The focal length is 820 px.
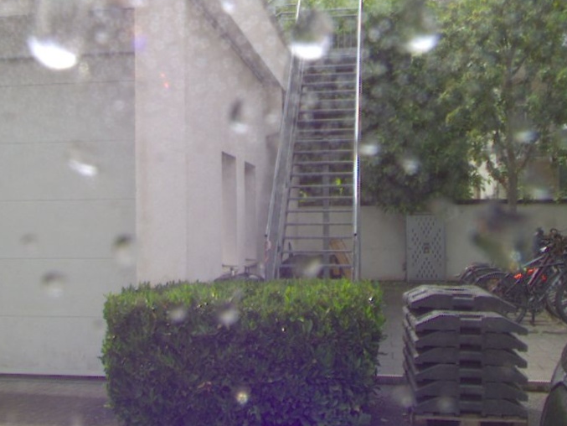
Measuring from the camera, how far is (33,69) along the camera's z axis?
8.84 metres

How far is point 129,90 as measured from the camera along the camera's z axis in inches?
343

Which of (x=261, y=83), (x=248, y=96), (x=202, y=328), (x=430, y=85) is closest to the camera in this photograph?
(x=202, y=328)

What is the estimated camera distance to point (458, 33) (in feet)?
45.1

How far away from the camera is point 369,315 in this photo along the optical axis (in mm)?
6077

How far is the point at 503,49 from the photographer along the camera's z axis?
47.9 feet

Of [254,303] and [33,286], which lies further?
[33,286]

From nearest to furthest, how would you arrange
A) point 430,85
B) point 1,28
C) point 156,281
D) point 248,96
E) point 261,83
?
point 156,281 < point 1,28 < point 248,96 < point 261,83 < point 430,85

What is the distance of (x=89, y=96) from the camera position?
28.8 ft

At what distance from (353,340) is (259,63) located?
637 centimetres

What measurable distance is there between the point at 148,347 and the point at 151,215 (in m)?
2.26

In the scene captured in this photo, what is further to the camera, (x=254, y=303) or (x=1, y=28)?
(x=1, y=28)

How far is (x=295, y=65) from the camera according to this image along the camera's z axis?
14.6 metres

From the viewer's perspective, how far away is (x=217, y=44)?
31.0ft

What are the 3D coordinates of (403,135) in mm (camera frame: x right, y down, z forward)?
(2574, -1621, 18145)

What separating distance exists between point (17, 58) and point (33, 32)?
12.8 inches

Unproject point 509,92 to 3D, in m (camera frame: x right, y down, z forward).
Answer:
(3.72, -1.92, 14.07)

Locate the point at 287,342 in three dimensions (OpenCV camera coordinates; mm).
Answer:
(26, 865, 5729)

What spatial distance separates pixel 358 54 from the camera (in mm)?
15876

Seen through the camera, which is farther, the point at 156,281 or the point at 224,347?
the point at 156,281

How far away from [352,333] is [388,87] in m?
13.4

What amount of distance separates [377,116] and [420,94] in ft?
3.38

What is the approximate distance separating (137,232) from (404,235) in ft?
37.8
